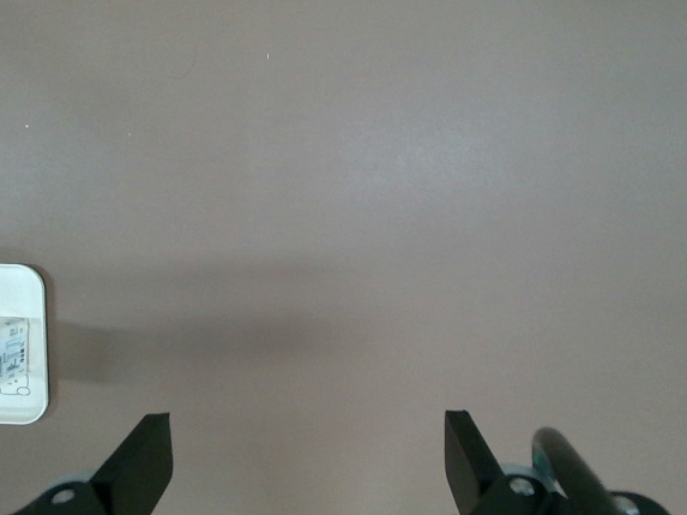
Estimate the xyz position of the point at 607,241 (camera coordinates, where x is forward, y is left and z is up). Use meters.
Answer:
(0.597, -0.340, 0.020)

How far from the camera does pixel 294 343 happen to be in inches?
24.41

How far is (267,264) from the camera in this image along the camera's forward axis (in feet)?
2.00

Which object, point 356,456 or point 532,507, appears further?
point 356,456

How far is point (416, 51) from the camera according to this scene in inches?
22.56

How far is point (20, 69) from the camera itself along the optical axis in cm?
58.3

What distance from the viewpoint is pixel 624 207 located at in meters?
0.59

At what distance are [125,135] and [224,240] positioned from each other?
7.35 inches

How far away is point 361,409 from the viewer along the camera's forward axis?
62.9 cm

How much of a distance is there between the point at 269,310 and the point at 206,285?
0.09 metres

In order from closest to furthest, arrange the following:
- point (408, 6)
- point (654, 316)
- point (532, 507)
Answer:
1. point (532, 507)
2. point (408, 6)
3. point (654, 316)

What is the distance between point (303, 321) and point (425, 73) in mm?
352

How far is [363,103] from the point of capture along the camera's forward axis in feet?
1.91

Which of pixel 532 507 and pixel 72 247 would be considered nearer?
pixel 532 507

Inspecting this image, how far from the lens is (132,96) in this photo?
0.58 meters

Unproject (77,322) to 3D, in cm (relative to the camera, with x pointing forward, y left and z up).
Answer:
(62.1, 36.0, -8.8)

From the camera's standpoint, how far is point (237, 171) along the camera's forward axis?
595 millimetres

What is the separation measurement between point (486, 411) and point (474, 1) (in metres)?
0.53

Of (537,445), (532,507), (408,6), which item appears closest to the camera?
(532,507)

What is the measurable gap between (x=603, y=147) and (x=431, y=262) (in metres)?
0.26

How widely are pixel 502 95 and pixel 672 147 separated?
0.734 ft

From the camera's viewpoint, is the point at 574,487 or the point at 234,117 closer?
the point at 574,487

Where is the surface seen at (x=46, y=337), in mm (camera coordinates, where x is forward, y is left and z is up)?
(622, 404, -109)
